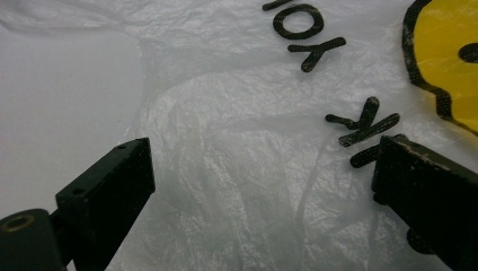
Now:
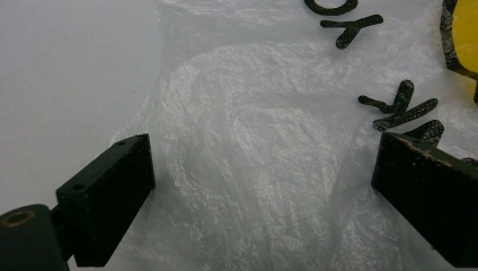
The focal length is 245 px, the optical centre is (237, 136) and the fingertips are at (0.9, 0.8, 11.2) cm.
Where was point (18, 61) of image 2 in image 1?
[17, 99]
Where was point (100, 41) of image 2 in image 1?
[89, 76]
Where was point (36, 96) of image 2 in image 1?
[32, 130]
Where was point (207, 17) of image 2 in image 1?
[185, 49]
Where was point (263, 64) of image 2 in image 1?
[234, 91]
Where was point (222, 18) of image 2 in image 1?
[198, 49]
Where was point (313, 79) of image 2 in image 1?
[282, 102]
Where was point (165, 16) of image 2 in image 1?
[146, 50]
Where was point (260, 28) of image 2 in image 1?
[233, 57]
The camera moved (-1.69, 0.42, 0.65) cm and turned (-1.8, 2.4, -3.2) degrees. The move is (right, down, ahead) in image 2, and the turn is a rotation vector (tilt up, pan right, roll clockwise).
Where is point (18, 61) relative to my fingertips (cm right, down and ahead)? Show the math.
In image 1: (17, 99)
Lens distortion: small
Corrected for the turn = (17, 99) rotated by (1.8, -2.4, 3.2) degrees = (-1, 76)
Shift in x = -1 - 18 = -19 px
Pixels from centre = -1 - 237 = -238 px
Depth = (focal length * move right - pixels from centre * move ahead) / shift = (245 * (-1.69) - (-238) * 0.65) / (-19) = (-414.05 - (-154.7)) / (-19) = -259.35 / (-19) = 13.7 cm
Right of the camera = (x - centre x) * depth / focal length = (18 - 237) * 13.7 / 245 = -12.2 cm
Down from the camera = (y - centre y) * depth / focal length = (61 - 136) * 13.7 / 245 = -4.2 cm
Offset = (right, down, depth) - fingertips = (-12.2, -4.2, 13.7) - (0.9, 0.8, 11.2) = (-13.1, -5.0, 2.5) cm
Would the fingertips close on that exact spot? no
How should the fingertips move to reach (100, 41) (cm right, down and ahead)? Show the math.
In image 1: (89, 76)
Lens distortion: small
Corrected for the turn = (89, 76) rotated by (1.8, -2.4, 3.2) degrees = (77, 57)
Shift in x = 77 - 100 = -23 px
Pixels from centre = 77 - 237 = -160 px
Depth = (focal length * move right - pixels from centre * move ahead) / shift = (245 * (-1.69) - (-160) * 0.65) / (-23) = (-414.05 - (-104)) / (-23) = -310.05 / (-23) = 13.5 cm
Right of the camera = (x - centre x) * depth / focal length = (100 - 237) * 13.5 / 245 = -7.5 cm
Down from the camera = (y - centre y) * depth / focal length = (41 - 136) * 13.5 / 245 = -5.2 cm
Offset = (right, down, depth) - fingertips = (-7.5, -5.2, 13.5) - (0.9, 0.8, 11.2) = (-8.4, -6.0, 2.3) cm
Would the fingertips close on that exact spot? no
